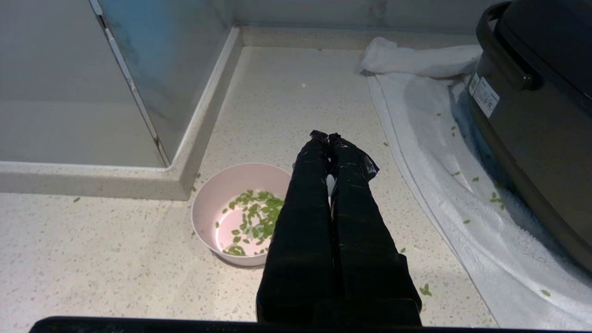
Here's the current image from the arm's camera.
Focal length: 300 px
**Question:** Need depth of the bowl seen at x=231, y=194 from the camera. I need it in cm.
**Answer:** Approximately 36.2 centimeters.

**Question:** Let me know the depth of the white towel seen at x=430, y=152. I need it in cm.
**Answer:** Approximately 42.3 centimeters.

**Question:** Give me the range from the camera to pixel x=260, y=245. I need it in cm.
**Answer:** Approximately 32.6 centimeters.

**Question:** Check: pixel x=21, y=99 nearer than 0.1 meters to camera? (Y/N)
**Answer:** N.

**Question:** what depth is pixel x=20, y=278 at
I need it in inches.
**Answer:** Approximately 12.0 inches.

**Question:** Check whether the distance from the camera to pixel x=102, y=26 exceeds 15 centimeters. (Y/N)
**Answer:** Y.

